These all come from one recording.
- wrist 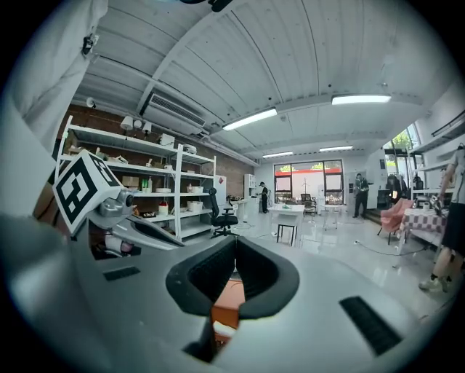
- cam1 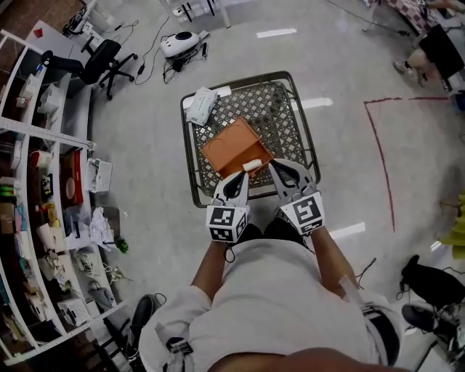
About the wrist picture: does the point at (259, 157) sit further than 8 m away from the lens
No
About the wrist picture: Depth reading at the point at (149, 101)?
1.34 m
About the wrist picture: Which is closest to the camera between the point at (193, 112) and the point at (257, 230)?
The point at (193, 112)
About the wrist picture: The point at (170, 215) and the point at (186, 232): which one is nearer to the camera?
The point at (170, 215)
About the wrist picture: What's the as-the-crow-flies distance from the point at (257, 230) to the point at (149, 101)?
3.76 m
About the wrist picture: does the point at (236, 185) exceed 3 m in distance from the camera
Yes
